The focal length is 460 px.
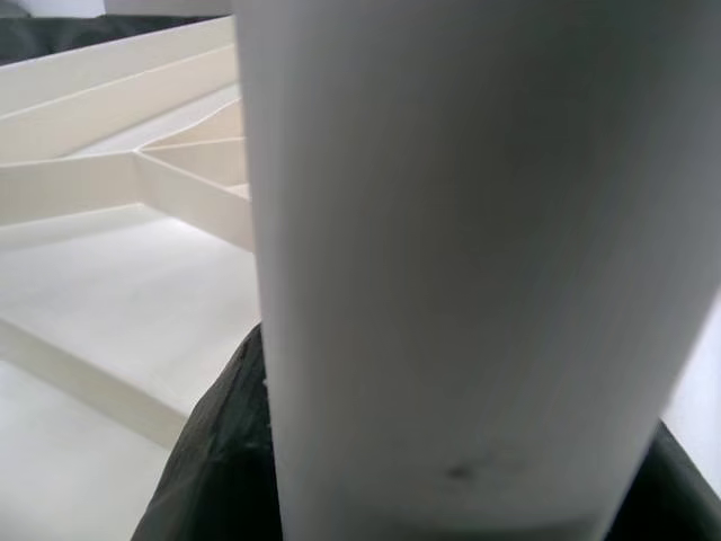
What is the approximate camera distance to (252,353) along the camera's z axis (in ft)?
0.239

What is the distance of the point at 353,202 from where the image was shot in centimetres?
4.8

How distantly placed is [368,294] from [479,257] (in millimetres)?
13

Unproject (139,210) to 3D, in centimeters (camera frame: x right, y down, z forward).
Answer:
(-12.3, -3.1, 25.5)

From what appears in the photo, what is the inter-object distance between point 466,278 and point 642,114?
2.2 cm

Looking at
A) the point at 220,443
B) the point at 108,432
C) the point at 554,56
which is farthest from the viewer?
the point at 108,432

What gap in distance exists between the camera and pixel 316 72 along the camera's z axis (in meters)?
0.047

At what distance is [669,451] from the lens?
0.065 meters

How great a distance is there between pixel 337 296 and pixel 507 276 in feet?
0.062

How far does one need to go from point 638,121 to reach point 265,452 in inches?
2.24

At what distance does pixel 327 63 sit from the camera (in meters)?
0.046

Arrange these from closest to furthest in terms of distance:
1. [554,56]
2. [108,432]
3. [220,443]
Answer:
[554,56]
[220,443]
[108,432]

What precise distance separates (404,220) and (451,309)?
11mm

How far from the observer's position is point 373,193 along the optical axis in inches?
1.84

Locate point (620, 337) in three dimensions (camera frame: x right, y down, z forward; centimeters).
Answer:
(3.2, 0.9, 5.6)

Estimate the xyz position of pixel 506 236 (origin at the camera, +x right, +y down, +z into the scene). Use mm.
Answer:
(15, -3, 45)

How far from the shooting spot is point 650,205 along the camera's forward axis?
0.048 metres

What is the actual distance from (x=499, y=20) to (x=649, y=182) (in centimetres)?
2.3

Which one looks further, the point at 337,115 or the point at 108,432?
the point at 108,432

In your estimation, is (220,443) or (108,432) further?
(108,432)

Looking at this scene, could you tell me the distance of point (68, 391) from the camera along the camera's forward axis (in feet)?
0.548

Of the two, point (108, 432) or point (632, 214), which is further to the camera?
point (108, 432)

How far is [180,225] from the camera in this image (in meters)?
0.254
